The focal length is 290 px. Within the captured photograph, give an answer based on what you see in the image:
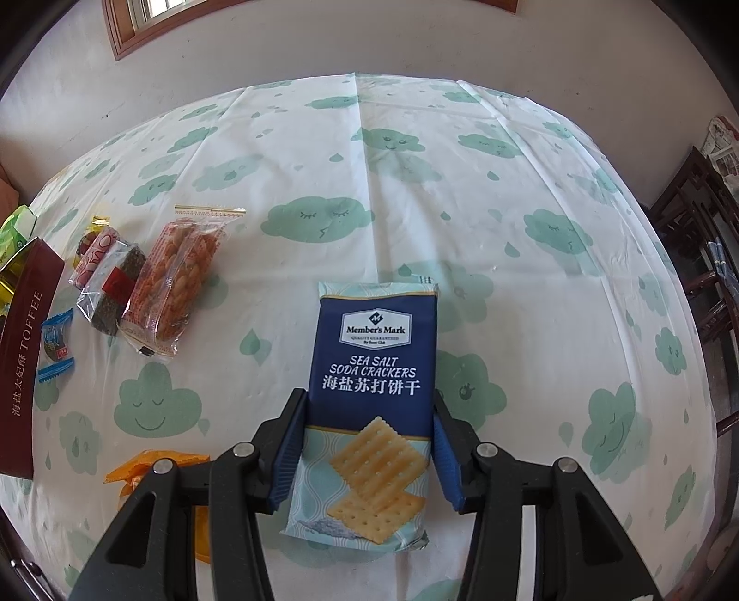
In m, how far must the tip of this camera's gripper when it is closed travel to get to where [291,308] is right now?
0.061

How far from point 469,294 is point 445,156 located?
0.144 meters

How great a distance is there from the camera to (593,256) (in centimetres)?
16.9

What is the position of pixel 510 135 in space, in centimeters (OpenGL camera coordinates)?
(17.0, 21.3, -24.5)

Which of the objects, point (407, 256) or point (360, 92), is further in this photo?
point (360, 92)

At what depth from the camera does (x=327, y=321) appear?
123 mm

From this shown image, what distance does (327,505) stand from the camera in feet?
0.289

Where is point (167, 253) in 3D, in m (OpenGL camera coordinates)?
(-0.118, 0.040, -0.138)

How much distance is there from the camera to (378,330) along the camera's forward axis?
11.8 cm

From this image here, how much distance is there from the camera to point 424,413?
101mm

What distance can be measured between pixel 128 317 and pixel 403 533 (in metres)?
0.178

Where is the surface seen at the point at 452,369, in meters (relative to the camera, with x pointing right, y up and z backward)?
(0.043, -0.024, -0.133)

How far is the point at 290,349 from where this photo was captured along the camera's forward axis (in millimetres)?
138

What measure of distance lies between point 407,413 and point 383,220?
0.123 metres

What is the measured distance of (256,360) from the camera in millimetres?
135

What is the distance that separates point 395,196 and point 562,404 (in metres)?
0.170

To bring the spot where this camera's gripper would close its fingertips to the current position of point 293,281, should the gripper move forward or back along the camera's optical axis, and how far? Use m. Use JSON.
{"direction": "forward", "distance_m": 0.025}

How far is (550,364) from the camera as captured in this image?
13.3cm

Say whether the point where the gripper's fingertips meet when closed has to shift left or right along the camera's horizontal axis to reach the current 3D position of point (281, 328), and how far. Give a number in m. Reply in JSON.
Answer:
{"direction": "left", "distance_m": 0.043}

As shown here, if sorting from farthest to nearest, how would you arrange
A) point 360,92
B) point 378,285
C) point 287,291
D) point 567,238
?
point 360,92 → point 567,238 → point 287,291 → point 378,285

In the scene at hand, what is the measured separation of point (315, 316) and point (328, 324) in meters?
0.025

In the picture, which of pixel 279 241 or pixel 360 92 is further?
pixel 360 92

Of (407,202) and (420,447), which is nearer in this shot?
(420,447)

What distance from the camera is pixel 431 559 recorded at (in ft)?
0.305

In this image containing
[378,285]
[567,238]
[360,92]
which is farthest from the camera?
[360,92]

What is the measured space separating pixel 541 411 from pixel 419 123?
0.281 meters

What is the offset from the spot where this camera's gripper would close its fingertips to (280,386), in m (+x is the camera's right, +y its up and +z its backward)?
(-0.041, 0.005, 0.000)
